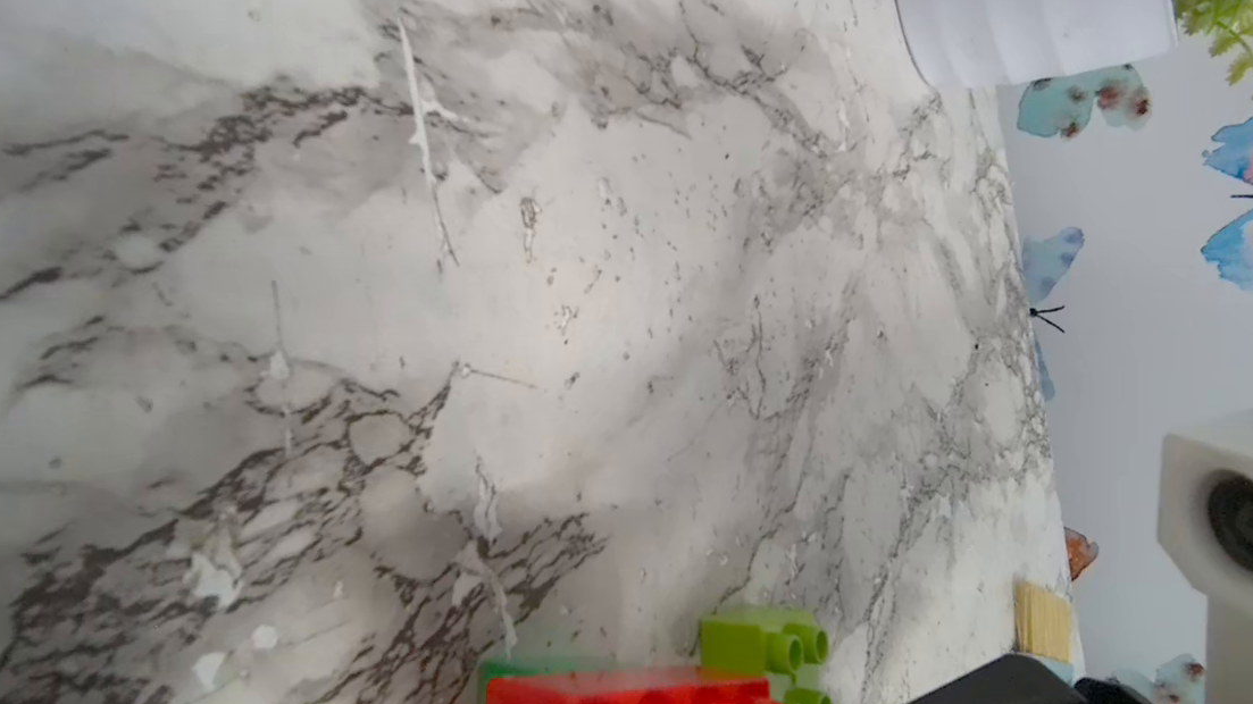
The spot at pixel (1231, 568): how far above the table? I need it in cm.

11.7

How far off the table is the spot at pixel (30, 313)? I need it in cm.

0.0

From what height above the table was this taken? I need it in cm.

12.3

